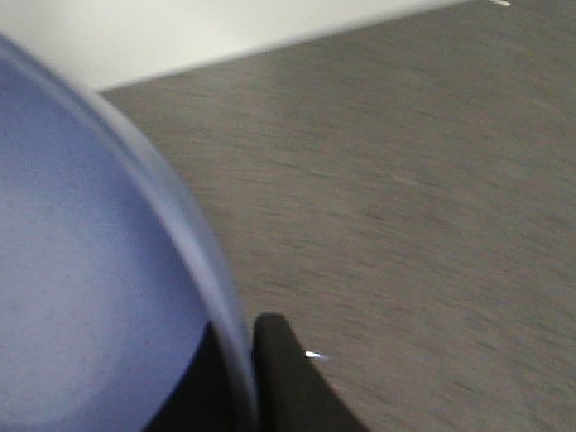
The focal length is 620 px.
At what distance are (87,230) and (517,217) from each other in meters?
0.298

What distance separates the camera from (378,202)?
1.253ft

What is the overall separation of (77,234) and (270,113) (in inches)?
10.87

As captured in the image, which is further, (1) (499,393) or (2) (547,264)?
(2) (547,264)

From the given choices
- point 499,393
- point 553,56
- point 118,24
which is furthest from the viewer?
point 553,56

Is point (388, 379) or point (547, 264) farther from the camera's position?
point (547, 264)

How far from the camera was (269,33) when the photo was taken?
415 millimetres

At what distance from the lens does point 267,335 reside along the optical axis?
0.106 m

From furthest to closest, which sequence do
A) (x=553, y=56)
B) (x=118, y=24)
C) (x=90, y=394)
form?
(x=553, y=56) → (x=118, y=24) → (x=90, y=394)

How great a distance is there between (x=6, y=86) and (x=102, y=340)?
6.1 centimetres

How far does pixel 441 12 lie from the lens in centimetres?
42.5

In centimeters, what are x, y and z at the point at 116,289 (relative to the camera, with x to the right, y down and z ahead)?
(-4.0, 1.7, 14.1)

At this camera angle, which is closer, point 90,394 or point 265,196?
point 90,394

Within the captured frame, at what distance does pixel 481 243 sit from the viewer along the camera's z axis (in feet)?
1.217

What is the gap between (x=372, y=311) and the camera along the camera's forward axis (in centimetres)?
35.8

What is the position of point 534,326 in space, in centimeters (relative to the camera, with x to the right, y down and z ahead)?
(13.4, 6.0, 35.2)

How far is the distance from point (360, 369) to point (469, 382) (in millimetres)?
57

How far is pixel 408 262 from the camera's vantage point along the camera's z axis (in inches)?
14.50

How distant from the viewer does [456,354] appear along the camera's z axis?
1.136 ft

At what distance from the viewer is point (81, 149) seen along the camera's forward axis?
0.132 meters

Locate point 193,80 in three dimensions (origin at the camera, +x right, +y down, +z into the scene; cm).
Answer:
(-6.4, -9.2, 41.4)

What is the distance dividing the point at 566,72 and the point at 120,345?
14.26 inches

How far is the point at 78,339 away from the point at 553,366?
279 millimetres
